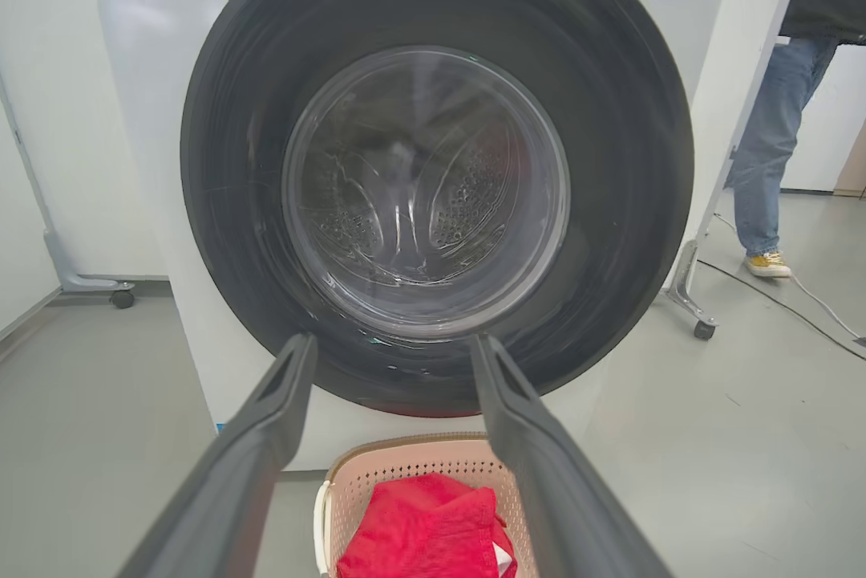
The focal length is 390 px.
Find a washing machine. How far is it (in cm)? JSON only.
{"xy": [414, 159], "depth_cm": 43.3}
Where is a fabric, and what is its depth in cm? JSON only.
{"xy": [431, 527], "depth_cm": 43.1}
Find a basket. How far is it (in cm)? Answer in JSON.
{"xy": [453, 454], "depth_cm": 53.3}
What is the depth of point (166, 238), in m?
0.416
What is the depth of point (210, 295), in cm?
45.1
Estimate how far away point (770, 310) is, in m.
1.150
